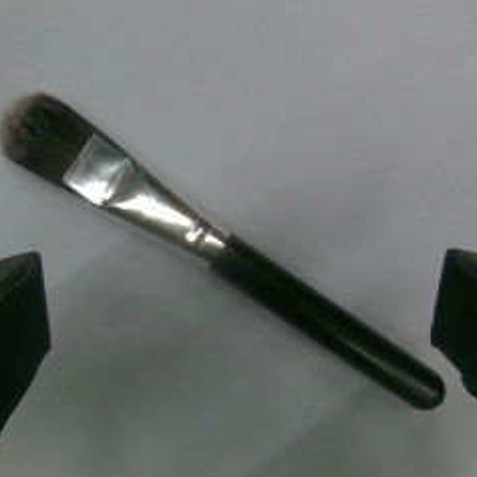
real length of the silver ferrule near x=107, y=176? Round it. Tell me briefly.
At its longest, the silver ferrule near x=107, y=176 measures roughly 0.05 m.
